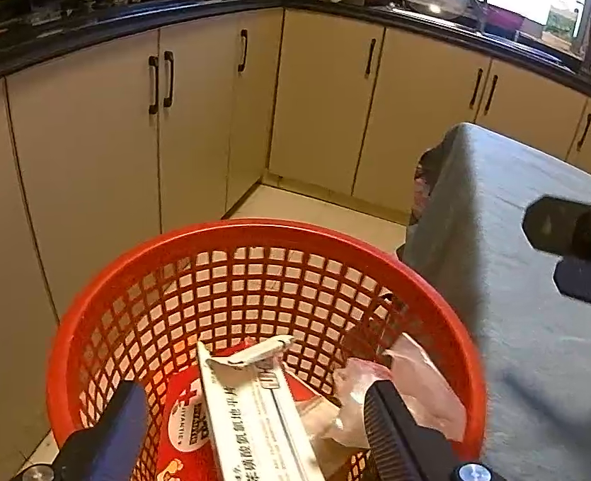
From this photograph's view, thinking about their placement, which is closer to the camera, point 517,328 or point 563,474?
point 563,474

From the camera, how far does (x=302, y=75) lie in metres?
1.494

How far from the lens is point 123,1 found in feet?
2.633

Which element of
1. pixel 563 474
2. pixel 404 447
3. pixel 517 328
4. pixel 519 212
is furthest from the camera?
pixel 519 212

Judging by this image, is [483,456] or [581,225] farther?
[483,456]

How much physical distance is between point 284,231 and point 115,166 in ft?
2.101

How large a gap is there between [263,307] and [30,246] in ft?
1.717

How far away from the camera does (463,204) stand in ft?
1.252

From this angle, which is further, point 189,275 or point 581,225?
point 189,275

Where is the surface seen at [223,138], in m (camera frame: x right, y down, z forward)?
(-0.210, -0.304, 1.255)

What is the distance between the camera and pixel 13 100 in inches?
19.39

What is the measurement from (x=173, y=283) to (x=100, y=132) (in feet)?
1.898

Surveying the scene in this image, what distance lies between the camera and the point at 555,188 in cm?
44.0

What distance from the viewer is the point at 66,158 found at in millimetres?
646

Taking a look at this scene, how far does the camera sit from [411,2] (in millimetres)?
1688

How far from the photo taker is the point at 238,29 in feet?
3.638

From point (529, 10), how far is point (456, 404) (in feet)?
6.725

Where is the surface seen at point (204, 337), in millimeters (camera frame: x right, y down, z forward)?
(-62, 66, 288)

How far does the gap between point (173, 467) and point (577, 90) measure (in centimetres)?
155.5

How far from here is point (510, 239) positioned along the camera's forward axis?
321 millimetres

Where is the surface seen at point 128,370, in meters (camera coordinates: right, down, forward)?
(-0.100, 0.078, 0.240)

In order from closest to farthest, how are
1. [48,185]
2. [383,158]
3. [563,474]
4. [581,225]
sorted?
[581,225] < [563,474] < [48,185] < [383,158]

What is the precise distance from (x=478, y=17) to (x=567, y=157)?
0.693 meters
